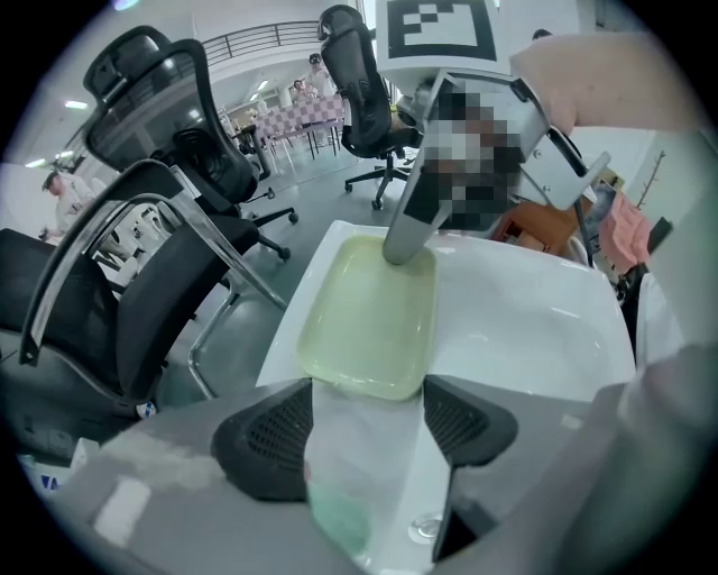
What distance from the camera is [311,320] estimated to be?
0.354 feet

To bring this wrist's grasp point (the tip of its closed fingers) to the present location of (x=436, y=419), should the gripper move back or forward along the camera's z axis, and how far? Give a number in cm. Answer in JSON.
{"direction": "back", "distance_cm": 3.9}

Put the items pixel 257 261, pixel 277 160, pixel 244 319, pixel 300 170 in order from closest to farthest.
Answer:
pixel 244 319 < pixel 257 261 < pixel 300 170 < pixel 277 160

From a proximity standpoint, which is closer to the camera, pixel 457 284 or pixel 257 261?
pixel 457 284

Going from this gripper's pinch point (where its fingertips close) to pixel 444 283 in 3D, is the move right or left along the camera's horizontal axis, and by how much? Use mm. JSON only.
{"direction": "right", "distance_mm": 59}

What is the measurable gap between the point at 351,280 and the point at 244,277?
30.1cm

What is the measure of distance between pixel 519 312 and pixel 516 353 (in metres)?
0.036

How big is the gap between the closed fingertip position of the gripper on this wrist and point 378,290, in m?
0.058

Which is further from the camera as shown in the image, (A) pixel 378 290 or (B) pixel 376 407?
(A) pixel 378 290

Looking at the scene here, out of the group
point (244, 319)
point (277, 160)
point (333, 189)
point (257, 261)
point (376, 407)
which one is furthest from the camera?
point (277, 160)

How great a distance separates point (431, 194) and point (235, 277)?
1.042 meters

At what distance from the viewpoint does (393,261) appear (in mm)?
130

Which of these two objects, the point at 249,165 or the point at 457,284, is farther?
the point at 249,165

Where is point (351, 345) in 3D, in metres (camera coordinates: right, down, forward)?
(-0.007, 0.033, 0.104)

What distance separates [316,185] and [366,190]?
477mm

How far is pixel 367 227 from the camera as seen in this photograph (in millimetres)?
180

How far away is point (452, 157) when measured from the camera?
6.4 centimetres

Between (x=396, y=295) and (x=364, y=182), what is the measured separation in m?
1.452

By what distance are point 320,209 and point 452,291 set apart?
45.84 inches

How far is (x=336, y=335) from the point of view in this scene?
106 mm

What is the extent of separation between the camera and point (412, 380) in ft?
0.340

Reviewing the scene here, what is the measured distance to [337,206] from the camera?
3.521 feet

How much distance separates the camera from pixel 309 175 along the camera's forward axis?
1.476m

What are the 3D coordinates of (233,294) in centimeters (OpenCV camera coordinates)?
(-64.4, 1.0, 72.0)

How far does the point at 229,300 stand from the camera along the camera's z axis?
27.81 inches

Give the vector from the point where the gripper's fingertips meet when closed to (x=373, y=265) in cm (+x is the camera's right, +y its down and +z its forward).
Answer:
(0.0, -7.5, 2.6)

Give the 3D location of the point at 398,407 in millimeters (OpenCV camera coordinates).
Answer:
(24, 77, 100)
